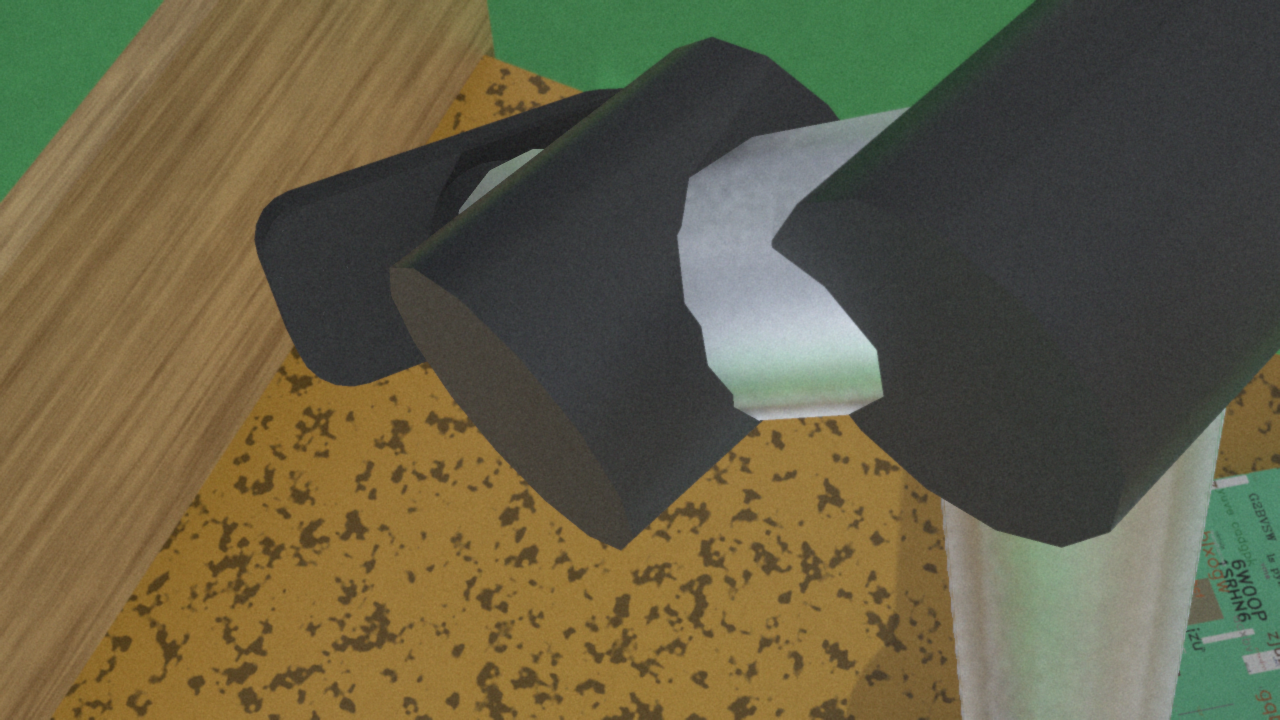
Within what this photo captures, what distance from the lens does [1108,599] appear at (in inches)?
10.31

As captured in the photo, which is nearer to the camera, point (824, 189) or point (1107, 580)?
point (824, 189)

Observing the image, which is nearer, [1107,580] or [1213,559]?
[1107,580]

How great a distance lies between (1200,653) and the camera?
626 millimetres

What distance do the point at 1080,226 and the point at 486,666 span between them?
1.657 ft

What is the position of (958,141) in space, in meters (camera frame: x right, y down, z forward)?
(0.047, -0.032, 0.195)

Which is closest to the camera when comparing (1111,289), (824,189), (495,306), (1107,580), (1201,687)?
(1111,289)

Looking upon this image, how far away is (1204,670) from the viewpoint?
622 millimetres

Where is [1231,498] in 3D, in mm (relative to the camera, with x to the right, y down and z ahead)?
(296, 69, 660)

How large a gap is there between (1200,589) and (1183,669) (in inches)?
1.64

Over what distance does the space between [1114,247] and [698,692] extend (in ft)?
1.59

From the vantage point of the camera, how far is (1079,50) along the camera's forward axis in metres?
0.20

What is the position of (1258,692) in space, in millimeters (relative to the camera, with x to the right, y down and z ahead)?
(290, 156, 617)

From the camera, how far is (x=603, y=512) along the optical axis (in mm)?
250

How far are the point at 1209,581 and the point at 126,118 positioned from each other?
0.53 metres

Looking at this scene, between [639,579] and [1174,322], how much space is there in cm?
49.4

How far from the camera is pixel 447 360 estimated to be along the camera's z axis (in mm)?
267

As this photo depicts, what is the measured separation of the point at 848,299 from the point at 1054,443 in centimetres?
4.0

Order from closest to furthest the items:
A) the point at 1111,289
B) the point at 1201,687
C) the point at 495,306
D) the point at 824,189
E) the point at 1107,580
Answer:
the point at 1111,289 → the point at 824,189 → the point at 495,306 → the point at 1107,580 → the point at 1201,687

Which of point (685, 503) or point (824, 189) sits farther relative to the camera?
point (685, 503)

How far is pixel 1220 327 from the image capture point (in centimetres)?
19.1

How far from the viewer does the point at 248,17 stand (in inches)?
21.89

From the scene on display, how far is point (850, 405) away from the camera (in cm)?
23.7
